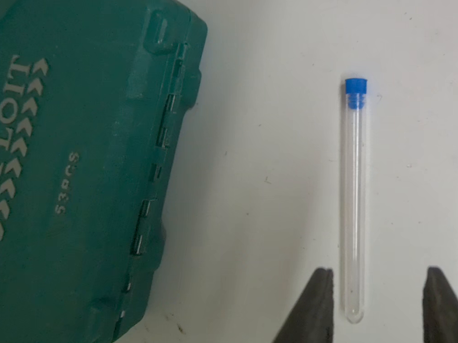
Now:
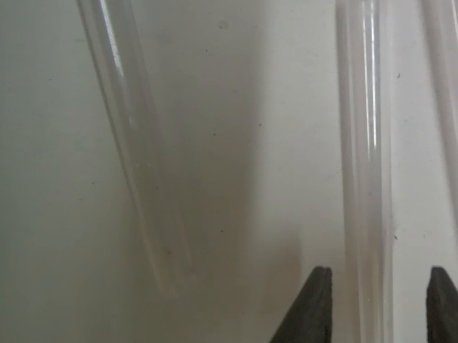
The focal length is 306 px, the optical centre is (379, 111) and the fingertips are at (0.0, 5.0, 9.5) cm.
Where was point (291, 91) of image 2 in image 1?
[441, 207]
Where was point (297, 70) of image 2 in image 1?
[446, 196]
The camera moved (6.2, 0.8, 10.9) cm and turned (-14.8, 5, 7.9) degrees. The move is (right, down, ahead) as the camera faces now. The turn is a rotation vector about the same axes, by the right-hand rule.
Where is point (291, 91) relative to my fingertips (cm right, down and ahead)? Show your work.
Same point in image 1: (441, 207)
Lens distortion: small
Corrected for the turn = (441, 207) rotated by (14.8, -5, -7.9) degrees = (418, 117)
Parallax in x = 418 - 291 = 127 px
Pixels from centre = 418 - 379 = 39 px
Depth = (focal length * move right - pixels from centre * move ahead) / parallax = (306 * 6.2 - 39 * 10.9) / 127 = (1897.2 - 425.1) / 127 = 1472.1 / 127 = 11.6 cm
Right of the camera = (x - centre x) * depth / focal length = (291 - 379) * 11.6 / 306 = -3.3 cm
Down from the camera = (y - centre y) * depth / focal length = (91 - 111) * 11.6 / 306 = -0.8 cm
From the fingertips = (right, down, depth) - fingertips = (-3.3, -0.8, 11.6) - (0.0, 5.0, 9.5) = (-3.3, -5.8, 2.1) cm
Between the fingers? no
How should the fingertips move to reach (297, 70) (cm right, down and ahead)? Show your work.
Same point in image 1: (446, 196)
Lens distortion: small
Corrected for the turn = (446, 196) rotated by (14.8, -5, -7.9) degrees = (422, 107)
Parallax in x = 422 - 297 = 125 px
Pixels from centre = 422 - 379 = 43 px
Depth = (focal length * move right - pixels from centre * move ahead) / parallax = (306 * 6.2 - 43 * 10.9) / 125 = (1897.2 - 468.7) / 125 = 1428.5 / 125 = 11.4 cm
Right of the camera = (x - centre x) * depth / focal length = (297 - 379) * 11.4 / 306 = -3.1 cm
Down from the camera = (y - centre y) * depth / focal length = (70 - 111) * 11.4 / 306 = -1.5 cm
From the fingertips = (right, down, depth) - fingertips = (-3.1, -1.5, 11.4) - (0.0, 5.0, 9.5) = (-3.1, -6.5, 1.9) cm
Between the fingers? no
